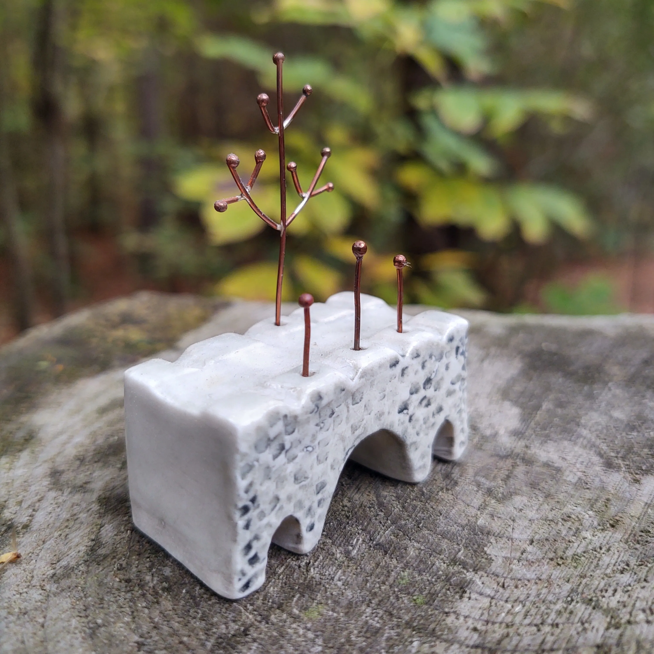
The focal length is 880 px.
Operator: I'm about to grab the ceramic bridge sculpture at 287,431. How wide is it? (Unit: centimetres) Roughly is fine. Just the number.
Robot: 4
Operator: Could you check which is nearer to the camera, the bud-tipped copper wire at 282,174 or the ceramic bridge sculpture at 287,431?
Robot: ceramic bridge sculpture
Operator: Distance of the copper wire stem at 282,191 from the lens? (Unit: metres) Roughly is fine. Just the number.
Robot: 0.18
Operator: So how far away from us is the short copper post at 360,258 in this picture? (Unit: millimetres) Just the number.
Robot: 173
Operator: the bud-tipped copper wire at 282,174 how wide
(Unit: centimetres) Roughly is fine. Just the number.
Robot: 2
